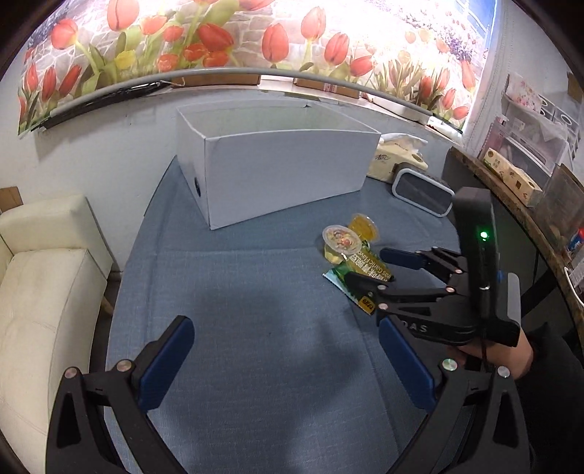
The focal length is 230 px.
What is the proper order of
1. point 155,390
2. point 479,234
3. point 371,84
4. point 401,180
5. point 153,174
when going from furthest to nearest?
point 153,174, point 371,84, point 401,180, point 479,234, point 155,390

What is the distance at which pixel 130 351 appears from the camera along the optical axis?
15.1 centimetres

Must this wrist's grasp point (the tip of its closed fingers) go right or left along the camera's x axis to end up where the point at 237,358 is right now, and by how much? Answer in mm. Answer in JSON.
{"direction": "left", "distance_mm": 43}

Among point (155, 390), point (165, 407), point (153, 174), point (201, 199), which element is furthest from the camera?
point (153, 174)

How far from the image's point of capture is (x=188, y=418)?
0.127 metres

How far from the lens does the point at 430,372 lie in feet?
0.201

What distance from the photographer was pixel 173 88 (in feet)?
1.266

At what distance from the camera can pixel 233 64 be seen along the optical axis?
0.341m

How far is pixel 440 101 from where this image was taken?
489mm

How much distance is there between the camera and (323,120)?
0.404 metres

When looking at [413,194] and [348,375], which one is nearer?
[348,375]

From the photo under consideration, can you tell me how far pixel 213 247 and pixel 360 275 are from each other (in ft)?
0.538

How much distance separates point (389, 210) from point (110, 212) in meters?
0.787

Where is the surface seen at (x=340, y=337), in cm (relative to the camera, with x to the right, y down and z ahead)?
(5.0, 8.2, 20.0)

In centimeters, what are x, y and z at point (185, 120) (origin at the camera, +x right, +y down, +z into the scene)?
(-13.2, -16.8, 22.9)

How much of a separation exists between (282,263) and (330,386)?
0.140 metres

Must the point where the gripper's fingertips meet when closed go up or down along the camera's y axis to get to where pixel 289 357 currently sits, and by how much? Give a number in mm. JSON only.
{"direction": "down", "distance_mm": 58}

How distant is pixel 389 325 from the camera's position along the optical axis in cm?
9.5

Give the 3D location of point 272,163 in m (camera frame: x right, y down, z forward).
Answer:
(-0.018, -0.103, 0.246)

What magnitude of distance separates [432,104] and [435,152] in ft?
0.572

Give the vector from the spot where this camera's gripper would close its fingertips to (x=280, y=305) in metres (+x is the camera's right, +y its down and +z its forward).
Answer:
(-0.008, 0.017, 0.085)

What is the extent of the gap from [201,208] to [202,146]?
0.105 metres

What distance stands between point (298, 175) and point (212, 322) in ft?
0.678

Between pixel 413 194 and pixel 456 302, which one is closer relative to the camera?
pixel 456 302

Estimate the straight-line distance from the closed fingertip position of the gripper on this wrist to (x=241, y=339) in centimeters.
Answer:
8.1

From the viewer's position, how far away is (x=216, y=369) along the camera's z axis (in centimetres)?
16.2

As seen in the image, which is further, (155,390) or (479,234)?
(479,234)
